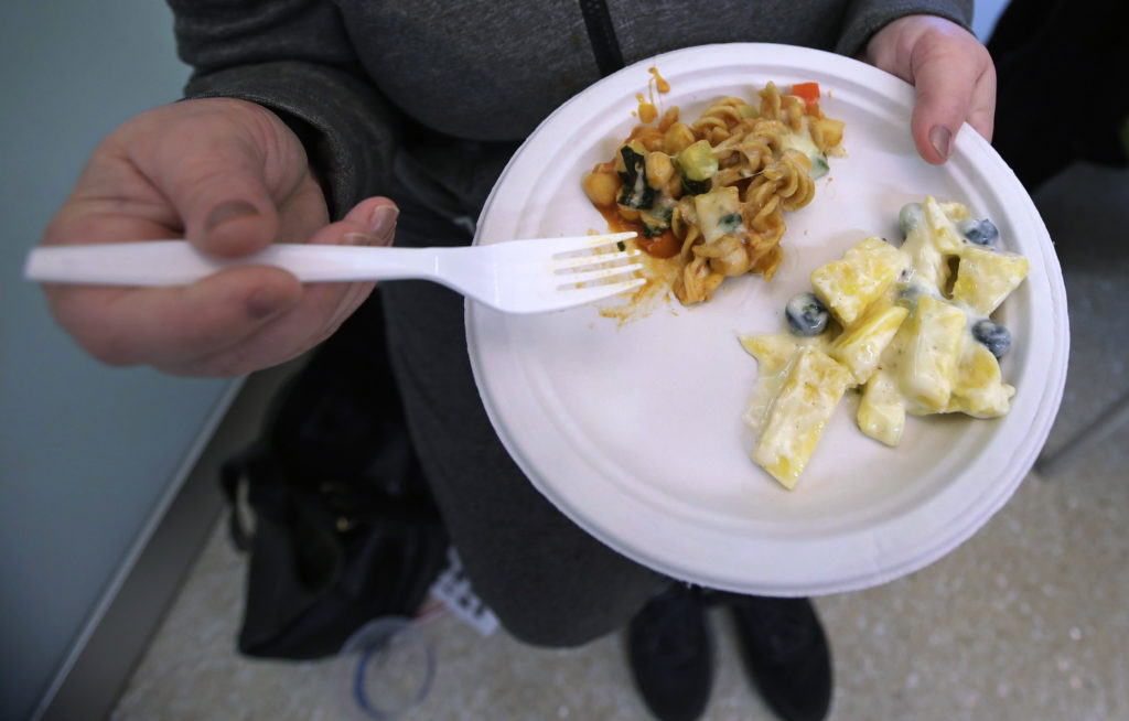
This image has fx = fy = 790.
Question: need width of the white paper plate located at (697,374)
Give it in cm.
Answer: The white paper plate located at (697,374): about 21.0 cm.

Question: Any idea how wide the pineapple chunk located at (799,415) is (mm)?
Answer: Maybe 20 mm.

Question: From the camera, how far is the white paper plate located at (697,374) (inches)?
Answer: Somewhere near 11.4 in.

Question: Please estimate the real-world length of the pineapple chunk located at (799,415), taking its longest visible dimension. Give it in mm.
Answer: My estimate is 46 mm.

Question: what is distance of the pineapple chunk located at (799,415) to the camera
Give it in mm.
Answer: I'd say 273 mm.

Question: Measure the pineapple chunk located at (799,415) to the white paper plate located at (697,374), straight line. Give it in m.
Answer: That's roughly 0.039 m.

